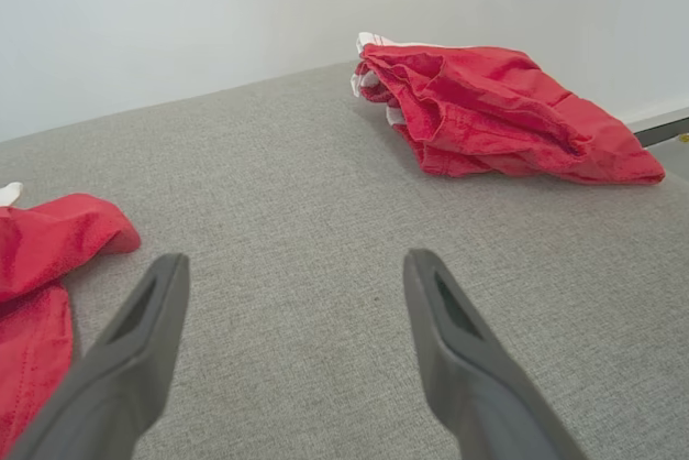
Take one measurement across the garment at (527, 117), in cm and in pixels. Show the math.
Real size: about 16.6 cm
Edge pixels: (369, 100), (626, 128)
Size in pixels = sqrt((626 - 369)^2 + (128 - 100)^2) = 259 px
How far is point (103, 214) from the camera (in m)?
0.28
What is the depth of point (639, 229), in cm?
28.7
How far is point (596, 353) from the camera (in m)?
0.23
